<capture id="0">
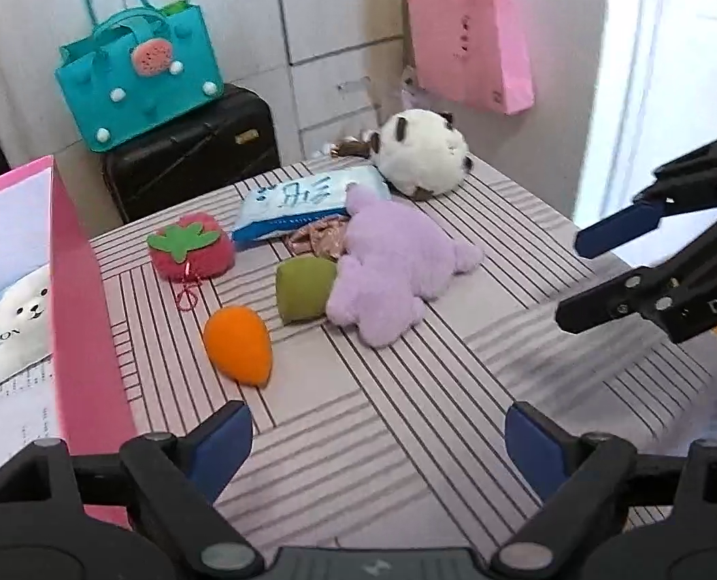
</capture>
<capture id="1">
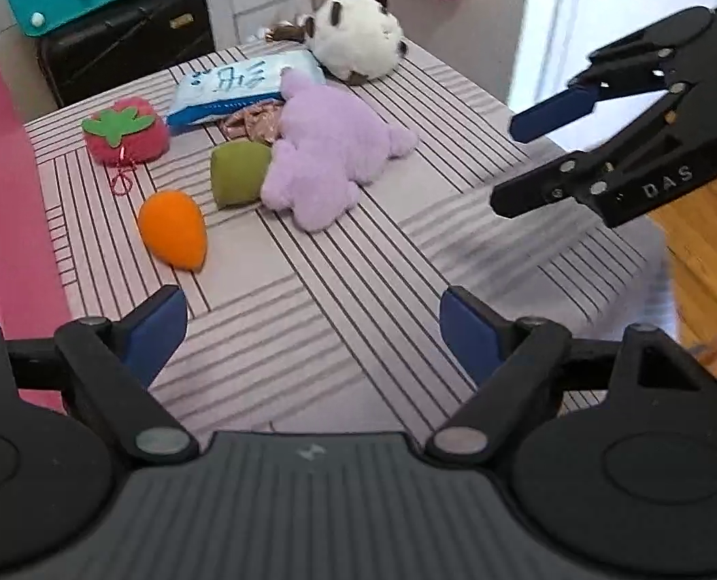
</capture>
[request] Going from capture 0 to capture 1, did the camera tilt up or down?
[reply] down
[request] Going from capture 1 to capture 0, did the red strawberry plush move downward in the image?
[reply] yes
